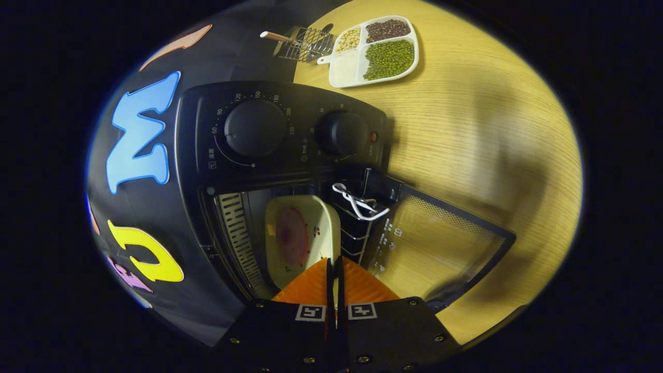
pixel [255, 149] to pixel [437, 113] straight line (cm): 15.2
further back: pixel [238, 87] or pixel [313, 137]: pixel [313, 137]
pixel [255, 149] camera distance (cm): 7.5
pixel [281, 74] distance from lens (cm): 33.6
